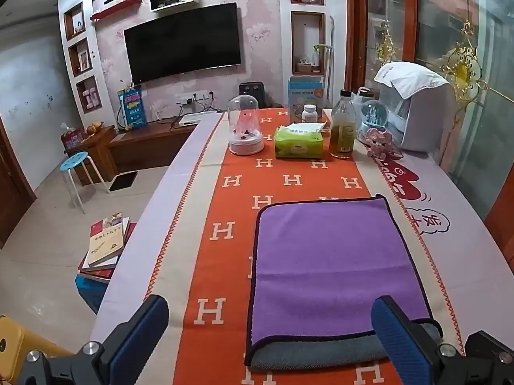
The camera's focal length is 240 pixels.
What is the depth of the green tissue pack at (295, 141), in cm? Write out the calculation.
Physical span ≈ 13.6 cm
Edge pixels: (273, 141), (323, 141)
Span in pixels = 323 − 273 = 50 px
Depth = focal length × physical span ÷ span in pixels = 240 × 13.6 ÷ 50 = 65.3 cm
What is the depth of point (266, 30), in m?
1.627
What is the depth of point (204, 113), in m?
2.111
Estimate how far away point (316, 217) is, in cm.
48.5
